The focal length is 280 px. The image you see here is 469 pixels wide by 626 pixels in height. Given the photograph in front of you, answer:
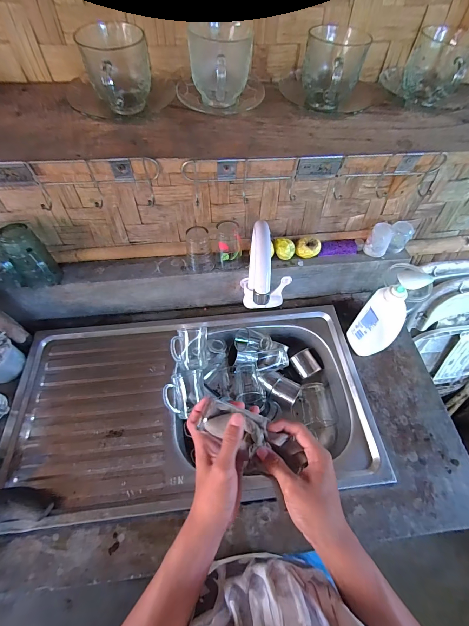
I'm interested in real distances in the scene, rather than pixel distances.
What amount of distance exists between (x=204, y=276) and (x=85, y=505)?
1.635 feet

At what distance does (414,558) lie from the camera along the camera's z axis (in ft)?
3.58

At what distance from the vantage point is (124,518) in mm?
496

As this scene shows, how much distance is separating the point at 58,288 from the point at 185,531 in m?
0.56

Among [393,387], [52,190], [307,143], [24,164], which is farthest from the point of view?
[393,387]

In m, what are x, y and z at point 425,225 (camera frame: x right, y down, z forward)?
(0.484, -0.223, 0.712)

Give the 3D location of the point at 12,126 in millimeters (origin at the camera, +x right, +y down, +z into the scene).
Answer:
(-287, -241, 363)

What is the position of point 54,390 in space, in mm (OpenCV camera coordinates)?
(-403, 172, 629)

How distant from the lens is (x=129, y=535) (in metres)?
0.48

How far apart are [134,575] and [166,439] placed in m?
0.21

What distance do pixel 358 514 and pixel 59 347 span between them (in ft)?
2.39

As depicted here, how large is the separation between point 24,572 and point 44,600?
3.036 ft

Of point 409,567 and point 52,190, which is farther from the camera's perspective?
point 409,567

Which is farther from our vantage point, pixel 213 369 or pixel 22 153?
pixel 213 369

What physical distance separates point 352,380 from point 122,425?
0.51 metres

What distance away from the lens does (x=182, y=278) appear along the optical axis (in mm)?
652

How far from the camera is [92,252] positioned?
0.66m

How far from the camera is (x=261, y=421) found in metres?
0.37

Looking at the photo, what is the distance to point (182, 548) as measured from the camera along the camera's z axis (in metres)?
0.31

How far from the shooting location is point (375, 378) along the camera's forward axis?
0.64 m

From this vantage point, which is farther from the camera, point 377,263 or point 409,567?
point 409,567

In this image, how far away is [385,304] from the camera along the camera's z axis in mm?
543

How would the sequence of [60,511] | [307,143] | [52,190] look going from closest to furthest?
1. [307,143]
2. [60,511]
3. [52,190]
